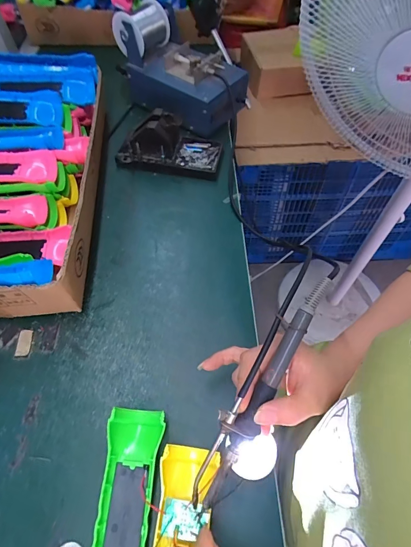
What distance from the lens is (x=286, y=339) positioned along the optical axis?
25.4 cm

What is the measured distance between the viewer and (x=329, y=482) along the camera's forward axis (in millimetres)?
216

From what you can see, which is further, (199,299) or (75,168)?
(75,168)

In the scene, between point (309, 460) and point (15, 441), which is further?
point (15, 441)

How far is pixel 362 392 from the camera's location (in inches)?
8.16

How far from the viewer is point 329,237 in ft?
3.857

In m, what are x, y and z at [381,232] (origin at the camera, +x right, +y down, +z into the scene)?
(0.422, -0.099, 0.789)

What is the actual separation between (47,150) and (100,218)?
0.106m

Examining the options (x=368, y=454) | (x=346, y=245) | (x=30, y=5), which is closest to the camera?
(x=368, y=454)

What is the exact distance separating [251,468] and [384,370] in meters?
0.154

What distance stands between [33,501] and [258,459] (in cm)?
20.2

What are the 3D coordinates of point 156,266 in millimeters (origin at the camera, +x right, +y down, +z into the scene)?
(-64, -9, 417)

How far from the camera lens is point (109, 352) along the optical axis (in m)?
0.362

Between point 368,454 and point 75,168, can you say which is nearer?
point 368,454

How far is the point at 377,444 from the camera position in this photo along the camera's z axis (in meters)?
0.187

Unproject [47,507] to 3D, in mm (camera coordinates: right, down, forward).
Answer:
(-139, 206, 288)

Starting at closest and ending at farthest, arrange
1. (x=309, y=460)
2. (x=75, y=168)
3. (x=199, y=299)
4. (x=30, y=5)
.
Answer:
1. (x=309, y=460)
2. (x=199, y=299)
3. (x=75, y=168)
4. (x=30, y=5)

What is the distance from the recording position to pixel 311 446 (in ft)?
0.820

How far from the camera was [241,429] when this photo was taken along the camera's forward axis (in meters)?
0.249

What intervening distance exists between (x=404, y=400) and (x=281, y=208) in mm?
908

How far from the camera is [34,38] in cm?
69.8

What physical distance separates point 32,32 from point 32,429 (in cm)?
79.3

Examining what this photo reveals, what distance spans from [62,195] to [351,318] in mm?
1017
